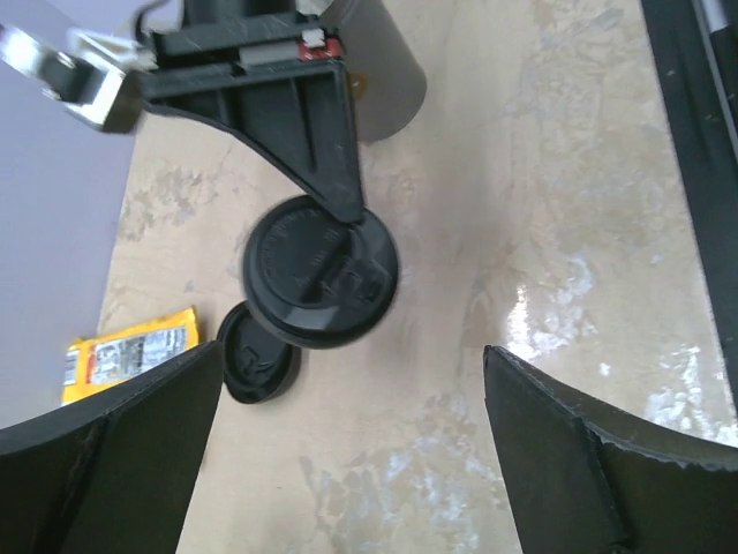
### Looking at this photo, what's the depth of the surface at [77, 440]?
approx. 75 mm

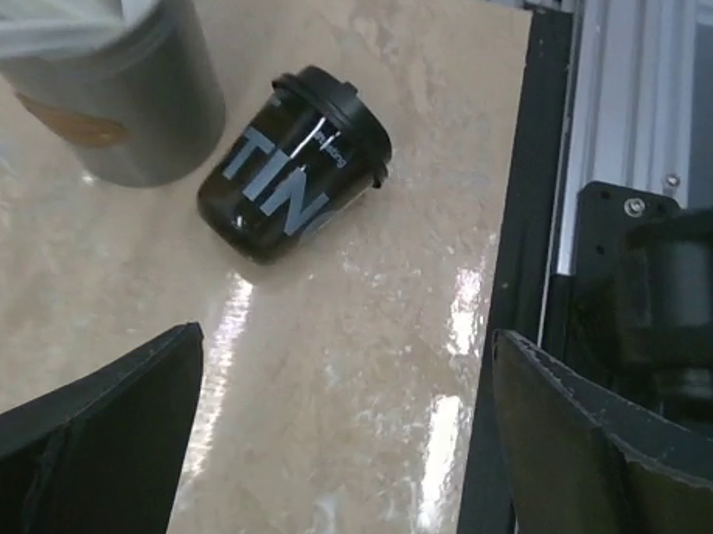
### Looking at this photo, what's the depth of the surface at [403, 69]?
approx. 436 mm

